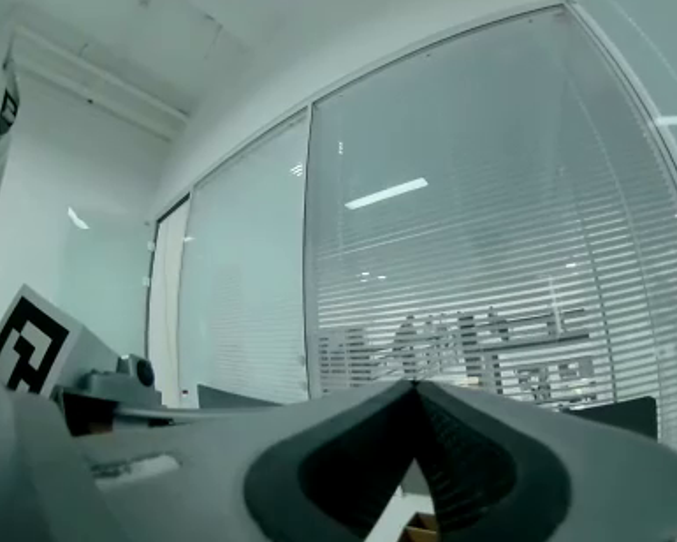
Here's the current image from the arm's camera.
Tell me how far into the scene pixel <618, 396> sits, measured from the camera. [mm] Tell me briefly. I'd estimate 363 millimetres.
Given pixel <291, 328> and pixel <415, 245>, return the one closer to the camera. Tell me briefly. That would be pixel <415, 245>.
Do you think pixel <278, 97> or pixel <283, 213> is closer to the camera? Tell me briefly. Pixel <283, 213>.
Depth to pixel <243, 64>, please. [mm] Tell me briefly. Roughly 2005 millimetres from the viewpoint.
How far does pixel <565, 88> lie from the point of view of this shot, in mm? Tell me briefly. About 507 millimetres.
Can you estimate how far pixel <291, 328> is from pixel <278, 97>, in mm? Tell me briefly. That's roughly 1293 millimetres.
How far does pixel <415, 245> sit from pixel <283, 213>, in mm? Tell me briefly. Around 642 millimetres, point to point.
